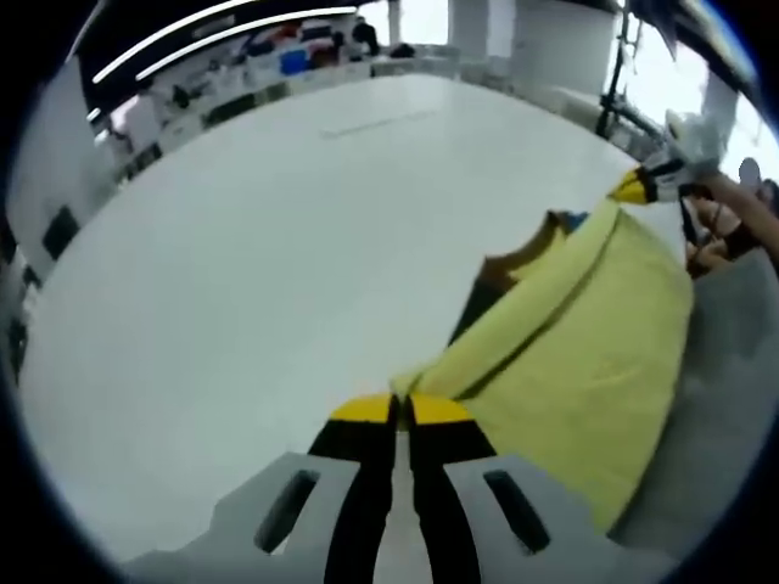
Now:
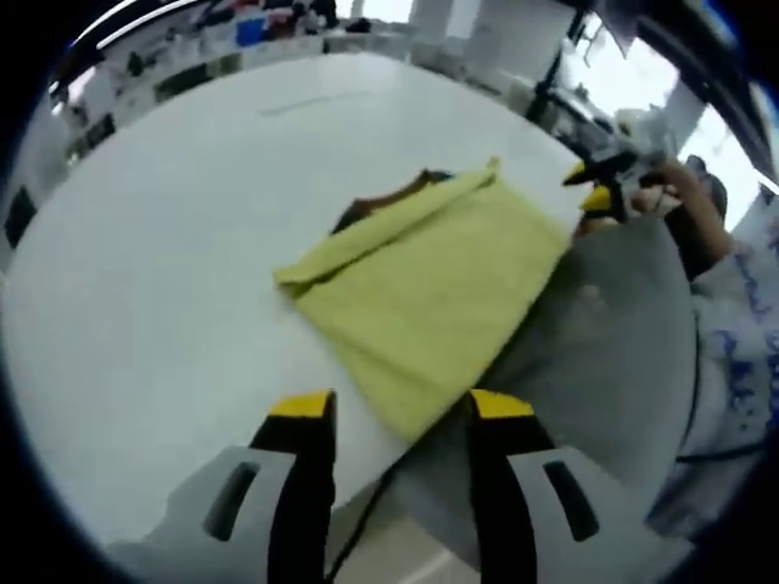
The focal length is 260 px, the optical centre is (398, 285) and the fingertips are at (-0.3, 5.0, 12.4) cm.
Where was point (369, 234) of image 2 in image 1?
[522, 318]
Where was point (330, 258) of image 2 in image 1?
[479, 362]
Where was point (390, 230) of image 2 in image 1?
[545, 310]
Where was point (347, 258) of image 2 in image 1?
[499, 359]
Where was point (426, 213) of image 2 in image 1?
[580, 276]
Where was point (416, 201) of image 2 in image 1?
[565, 259]
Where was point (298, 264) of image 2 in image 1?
[440, 376]
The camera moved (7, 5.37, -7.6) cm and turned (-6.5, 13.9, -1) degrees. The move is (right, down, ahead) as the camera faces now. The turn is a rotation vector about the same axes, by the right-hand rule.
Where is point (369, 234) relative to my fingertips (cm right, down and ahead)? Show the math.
Match in image 1: (522, 318)
Lens distortion: too large to triangulate
Estimated depth ≈ 24.9 cm
Right of the camera = (x - centre x) × depth / focal length = (369 - 398) × 24.9 / 260 = -2.8 cm
Down from the camera = (y - centre y) × depth / focal length = (234 - 285) × 24.9 / 260 = -4.9 cm
Offset = (right, down, depth) - fingertips = (-2.8, -4.9, 24.9) - (-0.3, 5.0, 12.4) = (-2.5, -9.9, 12.5) cm
Between the fingers? no
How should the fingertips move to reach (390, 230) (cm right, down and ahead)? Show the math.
Match in image 1: (545, 310)
Lens distortion: too large to triangulate
Estimated depth ≈ 25.9 cm
Right of the camera = (x - centre x) × depth / focal length = (390 - 398) × 25.9 / 260 = -0.8 cm
Down from the camera = (y - centre y) × depth / focal length = (230 - 285) × 25.9 / 260 = -5.5 cm
Offset = (right, down, depth) - fingertips = (-0.8, -5.5, 25.9) - (-0.3, 5.0, 12.4) = (-0.5, -10.5, 13.5) cm
Between the fingers? no
